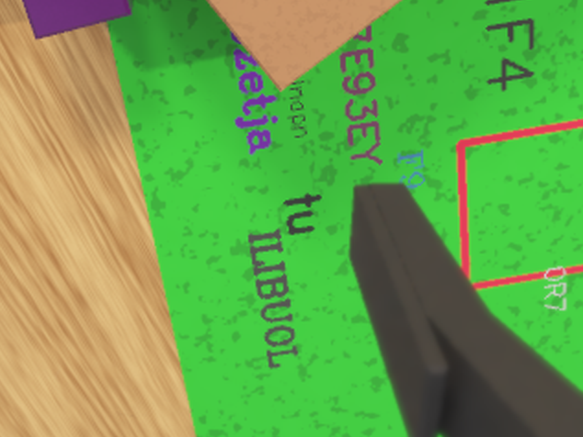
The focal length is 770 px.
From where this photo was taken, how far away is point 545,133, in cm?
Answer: 26.9
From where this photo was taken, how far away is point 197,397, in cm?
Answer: 29.9
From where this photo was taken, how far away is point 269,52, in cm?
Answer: 19.7
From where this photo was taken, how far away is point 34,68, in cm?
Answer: 23.1
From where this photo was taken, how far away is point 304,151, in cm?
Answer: 25.8
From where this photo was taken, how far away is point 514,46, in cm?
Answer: 25.2
